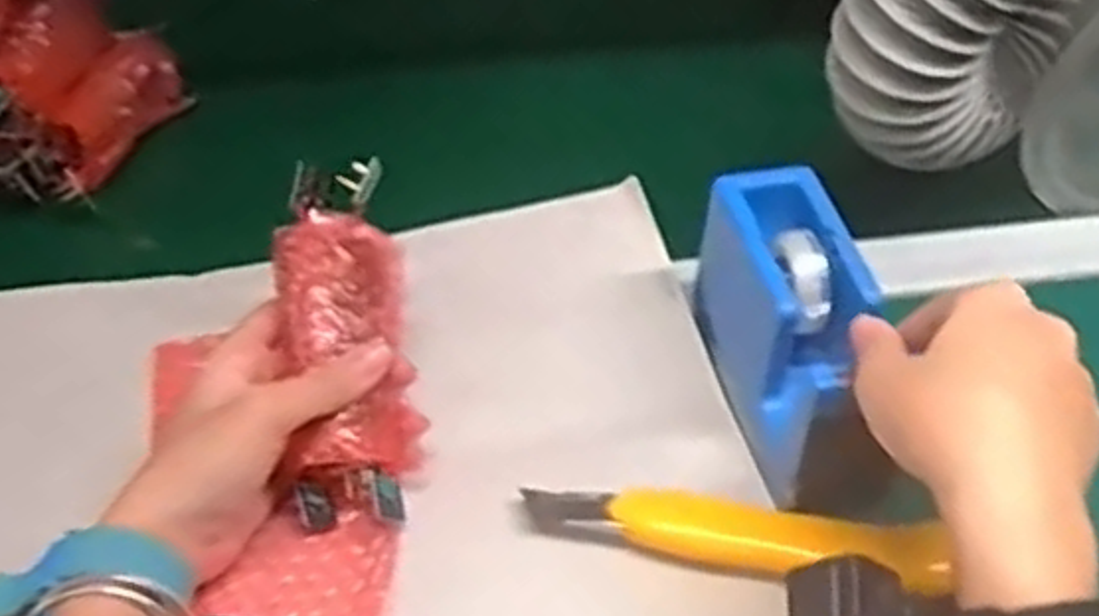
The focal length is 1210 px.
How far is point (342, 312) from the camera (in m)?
0.461
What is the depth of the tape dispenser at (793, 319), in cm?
50.6
